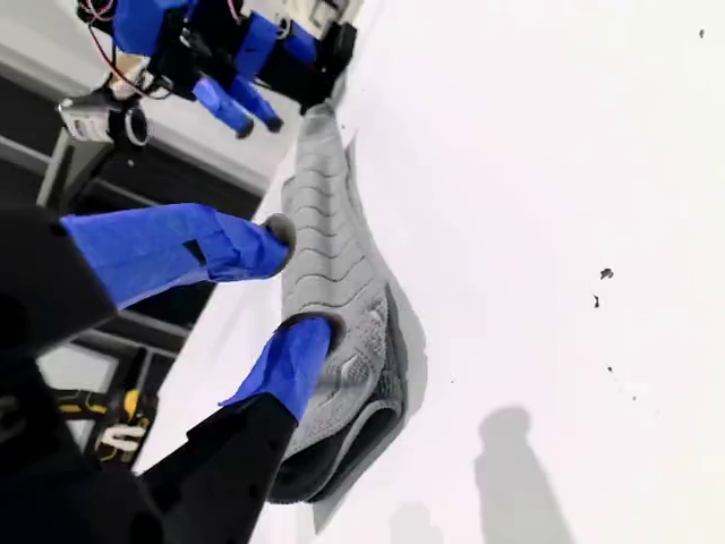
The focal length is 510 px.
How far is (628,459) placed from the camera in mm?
124

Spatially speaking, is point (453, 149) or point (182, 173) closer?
point (453, 149)

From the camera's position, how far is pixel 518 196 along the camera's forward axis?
0.202 metres

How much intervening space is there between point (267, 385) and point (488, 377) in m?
0.094

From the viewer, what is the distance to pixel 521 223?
0.193 m

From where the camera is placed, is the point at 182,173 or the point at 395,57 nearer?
the point at 395,57

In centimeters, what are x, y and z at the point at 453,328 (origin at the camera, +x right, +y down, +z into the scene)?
(3.5, 2.3, 20.6)

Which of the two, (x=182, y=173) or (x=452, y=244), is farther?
(x=182, y=173)

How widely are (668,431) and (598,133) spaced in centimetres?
10.2

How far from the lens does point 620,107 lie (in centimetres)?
17.0

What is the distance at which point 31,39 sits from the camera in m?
2.050

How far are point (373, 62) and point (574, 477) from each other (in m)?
0.452

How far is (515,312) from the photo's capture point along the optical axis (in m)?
0.178

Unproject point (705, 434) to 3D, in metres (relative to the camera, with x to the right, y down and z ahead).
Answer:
(0.074, 0.035, 0.111)

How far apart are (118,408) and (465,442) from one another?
91.1cm

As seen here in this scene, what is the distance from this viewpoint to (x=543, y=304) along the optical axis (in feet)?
0.552

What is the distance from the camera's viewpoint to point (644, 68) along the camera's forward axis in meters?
0.167
